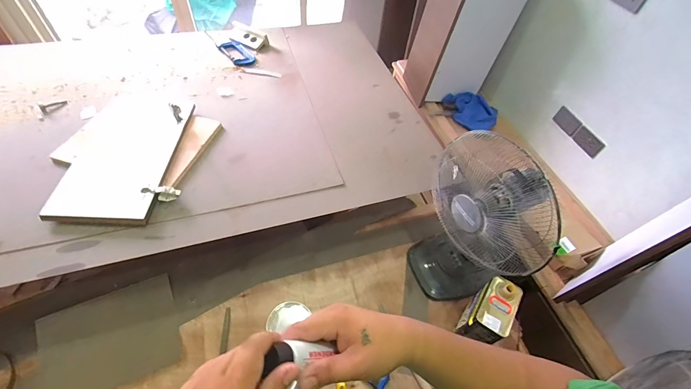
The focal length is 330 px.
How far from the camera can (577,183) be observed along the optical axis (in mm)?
1292

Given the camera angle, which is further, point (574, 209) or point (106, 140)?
point (574, 209)

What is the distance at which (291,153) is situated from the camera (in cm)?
118.4

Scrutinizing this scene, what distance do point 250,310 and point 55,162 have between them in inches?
31.04

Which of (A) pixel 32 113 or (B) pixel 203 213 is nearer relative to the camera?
(B) pixel 203 213

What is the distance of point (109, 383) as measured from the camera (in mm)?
940

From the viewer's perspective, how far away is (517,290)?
89.7cm

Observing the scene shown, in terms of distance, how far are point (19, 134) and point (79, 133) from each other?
7.52 inches

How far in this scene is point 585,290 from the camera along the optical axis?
100.7cm

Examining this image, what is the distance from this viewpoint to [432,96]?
1.640 m

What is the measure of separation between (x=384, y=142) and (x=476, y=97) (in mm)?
636

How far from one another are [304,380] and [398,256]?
3.144 ft

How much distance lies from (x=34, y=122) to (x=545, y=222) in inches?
64.24

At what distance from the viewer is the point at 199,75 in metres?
1.388

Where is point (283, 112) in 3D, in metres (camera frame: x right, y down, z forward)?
(-0.251, -0.329, 1.319)

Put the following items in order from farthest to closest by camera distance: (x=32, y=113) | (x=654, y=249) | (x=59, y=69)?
(x=59, y=69) > (x=32, y=113) > (x=654, y=249)

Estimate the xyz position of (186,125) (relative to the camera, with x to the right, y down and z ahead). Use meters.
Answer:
(-0.580, -0.252, 1.202)

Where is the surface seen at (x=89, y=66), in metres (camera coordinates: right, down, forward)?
(-1.062, -0.531, 1.363)

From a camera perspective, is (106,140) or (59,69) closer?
(106,140)

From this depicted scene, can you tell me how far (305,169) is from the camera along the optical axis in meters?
1.142

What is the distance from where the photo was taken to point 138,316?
1.045 metres

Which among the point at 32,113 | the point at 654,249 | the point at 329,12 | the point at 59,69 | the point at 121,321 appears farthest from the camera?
the point at 329,12

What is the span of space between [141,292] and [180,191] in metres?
0.375
